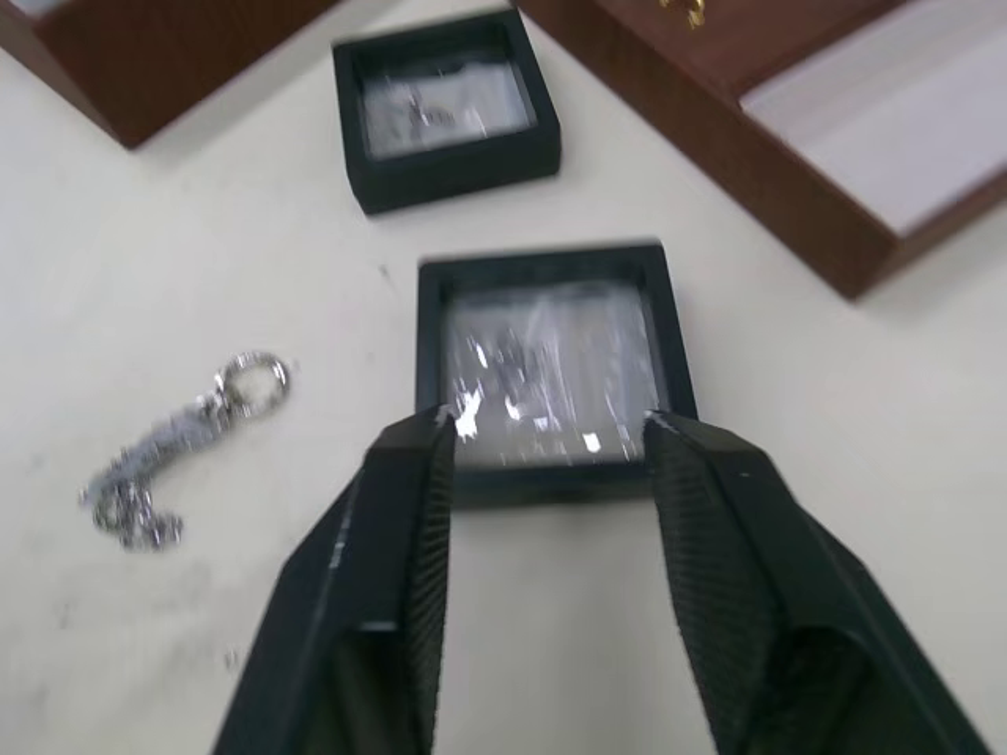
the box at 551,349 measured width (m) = 0.07
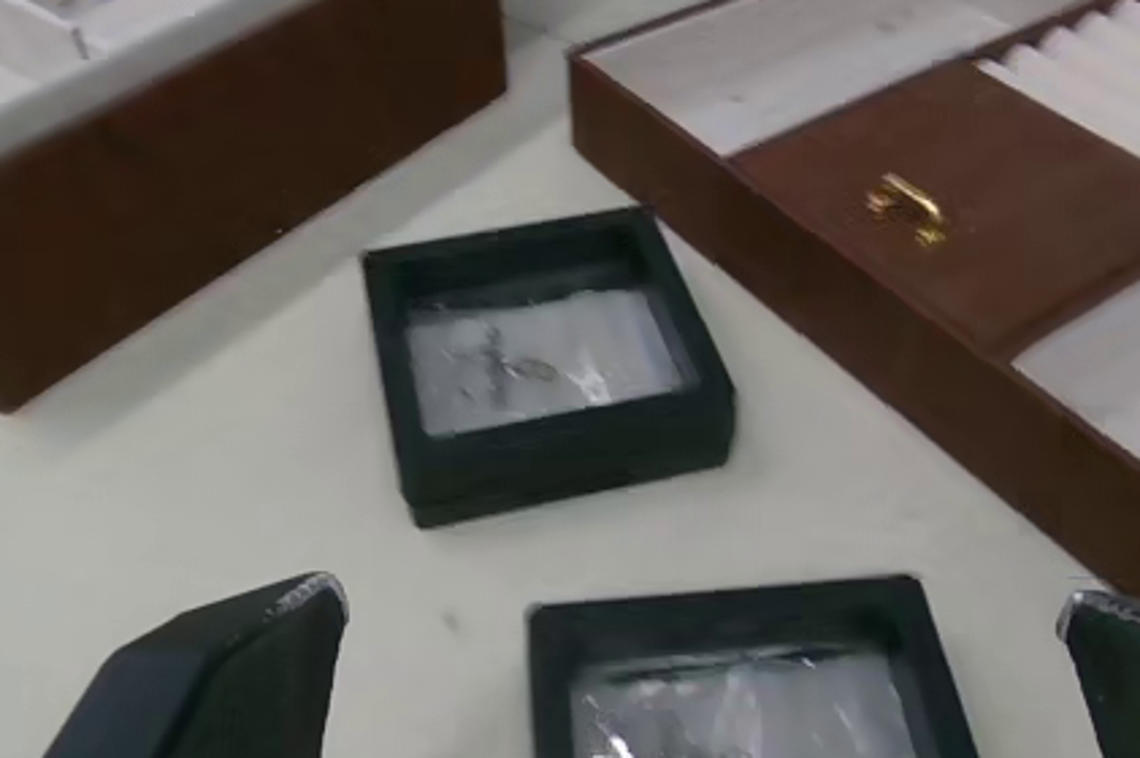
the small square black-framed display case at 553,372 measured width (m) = 0.07
